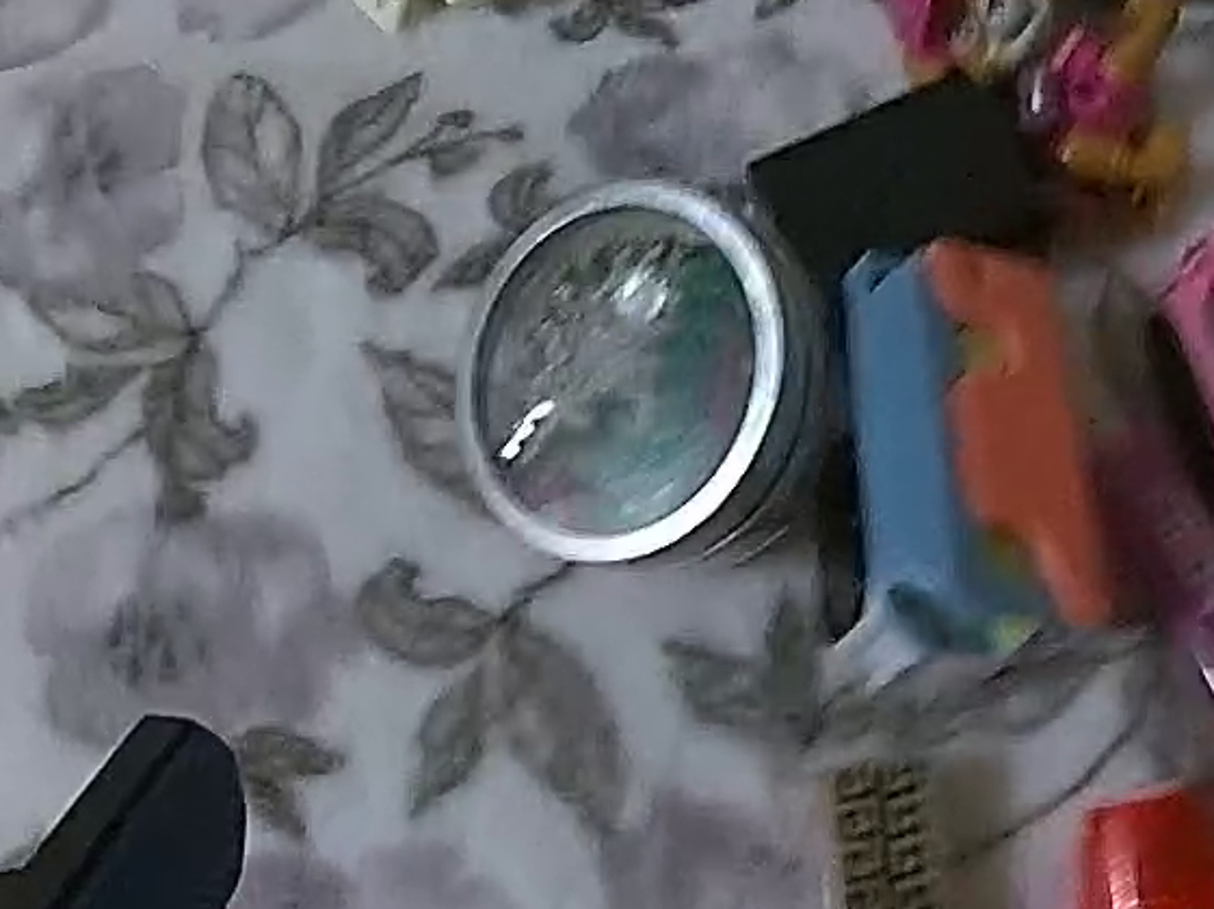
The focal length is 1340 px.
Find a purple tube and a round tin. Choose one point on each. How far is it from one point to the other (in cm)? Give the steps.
Purple tube: pixel (1180, 548), depth ≈ 24.3 cm
Round tin: pixel (639, 401), depth ≈ 23.0 cm
Difference across the image ≈ 10.4 cm
Depth difference = 24.3 - 23.0 = 1.3 cm
Straight-line distance = sqrt(difference across the image^2 + depth difference^2) = sqrt(10.4^2 + 1.3^2) = 10.5 cm
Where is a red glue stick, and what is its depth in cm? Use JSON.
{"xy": [1154, 871], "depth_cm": 20.9}
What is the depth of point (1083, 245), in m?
0.283
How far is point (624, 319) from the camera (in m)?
0.235
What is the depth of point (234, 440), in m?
0.267
